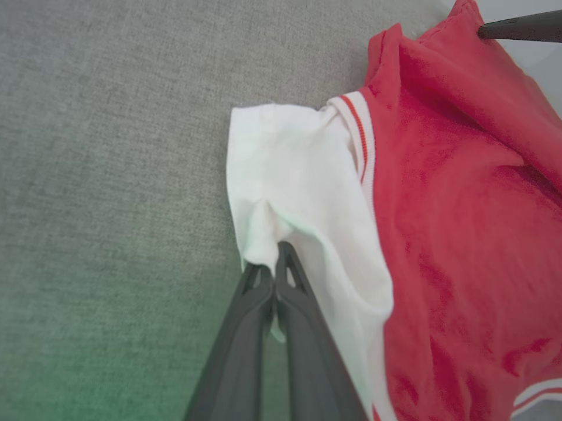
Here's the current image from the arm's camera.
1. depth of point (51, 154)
Point (51, 154) sits about 3.7 in away.
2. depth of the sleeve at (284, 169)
The sleeve at (284, 169) sits about 4.4 in away.
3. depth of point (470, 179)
Point (470, 179) sits about 6.6 in away.
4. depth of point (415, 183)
Point (415, 183) sits about 5.9 in away.
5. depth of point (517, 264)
Point (517, 264) sits about 6.7 in away.
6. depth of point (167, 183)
Point (167, 183) sits about 4.2 in away.
